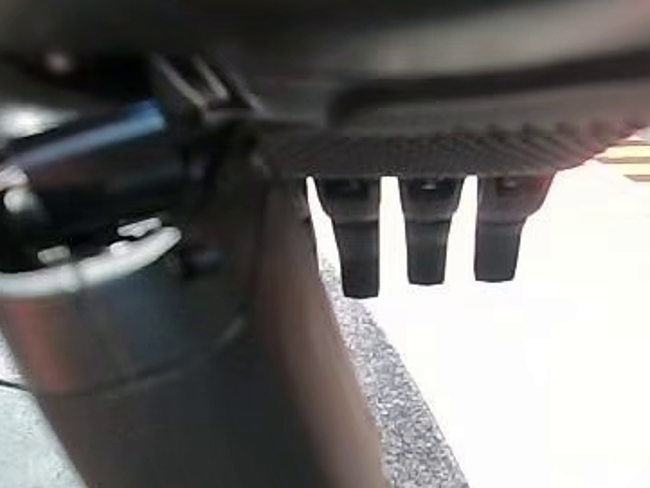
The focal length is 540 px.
Question: Taking depth into account, what's the distance between the point at (330, 406) and the point at (501, 13), in inches? No need to be exact.
Answer: Around 2 inches

Question: depth from camera for the point at (501, 13)
Measure in inches. No need to be exact.
Answer: Around 2 inches

Question: Nearer to camera: the point at (515, 182), or the point at (433, 153)?
Answer: The point at (433, 153)

Question: I want to know how far the point at (578, 53) is from the camera. Measure in inches. No need to be exact.
Answer: Around 2 inches

Question: how far is the point at (433, 153) from the point at (249, 285) in real life
Measure in inches. No need to be exact.
Answer: Around 1 inch

Question: Depth to the point at (249, 285), please. Measure in inches. No need to be exact.
Answer: Around 2 inches

